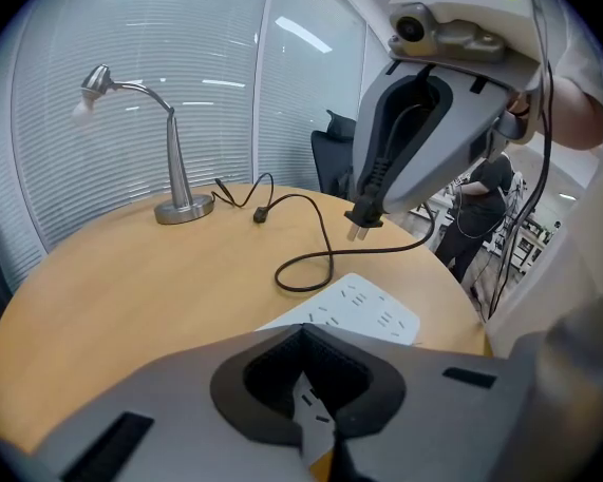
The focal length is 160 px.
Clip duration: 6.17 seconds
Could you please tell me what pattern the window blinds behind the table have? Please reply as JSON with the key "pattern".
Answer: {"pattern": "horizontal stripes"}
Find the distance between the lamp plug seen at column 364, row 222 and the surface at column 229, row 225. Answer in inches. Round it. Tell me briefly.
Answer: They're about 11 in apart.
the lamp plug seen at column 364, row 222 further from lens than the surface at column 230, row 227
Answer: no
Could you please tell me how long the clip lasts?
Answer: 6.17 seconds
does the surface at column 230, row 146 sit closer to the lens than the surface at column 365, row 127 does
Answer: no
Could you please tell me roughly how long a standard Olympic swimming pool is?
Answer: A standard Olympic swimming pool is 50 metres long.
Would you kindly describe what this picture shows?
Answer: A robotic gripper holds a black plug on a cord above a round wooden table with a silver desk lamp and a white power strip, while a person in dark clothes stands in the background.
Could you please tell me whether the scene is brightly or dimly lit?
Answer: Brightly lit
